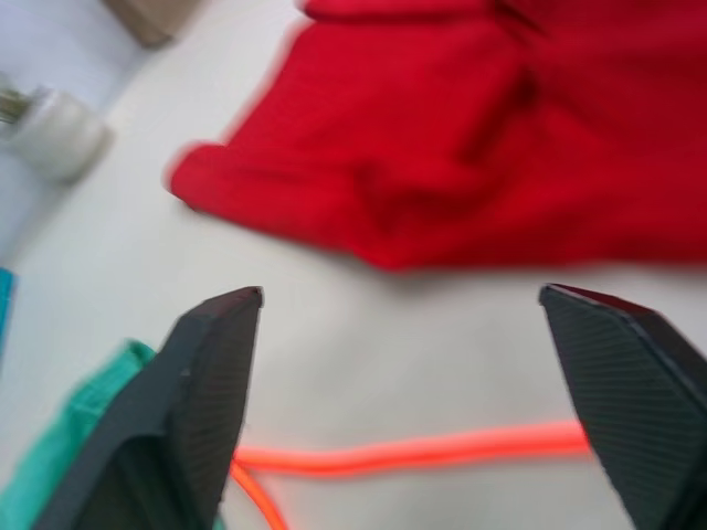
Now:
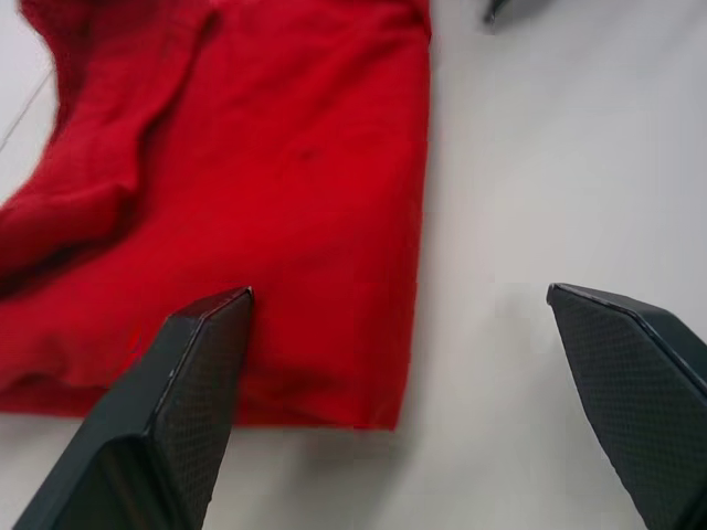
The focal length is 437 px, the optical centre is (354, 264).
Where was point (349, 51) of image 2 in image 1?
out of view
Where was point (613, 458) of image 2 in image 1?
on the gripper
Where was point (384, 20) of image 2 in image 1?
out of view
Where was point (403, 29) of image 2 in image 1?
out of view
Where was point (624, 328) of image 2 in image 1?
on the gripper
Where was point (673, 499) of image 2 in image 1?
on the gripper
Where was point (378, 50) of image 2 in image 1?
out of view
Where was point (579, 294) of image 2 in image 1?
on the gripper
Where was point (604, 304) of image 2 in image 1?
on the gripper
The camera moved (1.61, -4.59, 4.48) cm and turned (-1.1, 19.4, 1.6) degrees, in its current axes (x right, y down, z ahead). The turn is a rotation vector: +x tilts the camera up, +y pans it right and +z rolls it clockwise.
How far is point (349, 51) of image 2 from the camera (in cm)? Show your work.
Match in image 1: out of view, so can't triangulate
Estimated depth ≈ 15.7 cm
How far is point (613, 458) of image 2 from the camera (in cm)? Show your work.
Match in image 1: it moves with the camera, so can't triangulate
Estimated depth ≈ 7.7 cm
